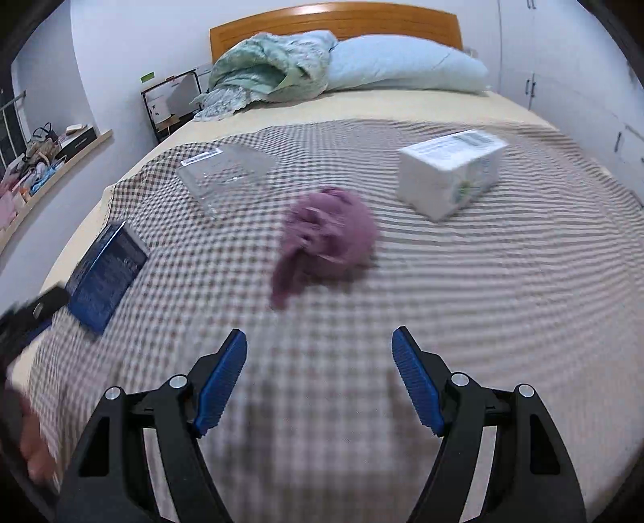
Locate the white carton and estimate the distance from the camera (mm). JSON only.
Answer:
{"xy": [451, 173], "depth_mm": 220}

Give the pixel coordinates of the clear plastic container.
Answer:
(225, 173)

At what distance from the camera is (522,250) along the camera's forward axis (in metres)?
0.207

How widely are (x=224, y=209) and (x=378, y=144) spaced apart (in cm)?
28.9

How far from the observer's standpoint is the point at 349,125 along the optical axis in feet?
1.552

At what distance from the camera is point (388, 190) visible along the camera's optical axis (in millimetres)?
292

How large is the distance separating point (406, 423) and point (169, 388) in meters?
0.137

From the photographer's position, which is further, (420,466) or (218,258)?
(218,258)

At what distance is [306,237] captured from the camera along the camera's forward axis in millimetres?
178

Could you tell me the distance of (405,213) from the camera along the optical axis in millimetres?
259

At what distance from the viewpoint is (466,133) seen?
27.8 centimetres

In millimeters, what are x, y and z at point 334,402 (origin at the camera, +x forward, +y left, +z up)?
(143, -10, -89)

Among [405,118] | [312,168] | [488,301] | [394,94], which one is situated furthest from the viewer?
[394,94]

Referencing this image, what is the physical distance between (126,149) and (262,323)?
5.341 ft

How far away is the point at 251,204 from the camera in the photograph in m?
0.293

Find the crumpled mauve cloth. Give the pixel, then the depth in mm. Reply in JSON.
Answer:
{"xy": [325, 237], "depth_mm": 177}

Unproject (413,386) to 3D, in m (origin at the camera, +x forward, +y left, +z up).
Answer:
(0.085, -0.038, -0.048)

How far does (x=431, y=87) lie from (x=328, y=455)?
4.085 feet

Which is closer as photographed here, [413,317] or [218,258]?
[413,317]

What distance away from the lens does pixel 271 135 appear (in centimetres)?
47.4
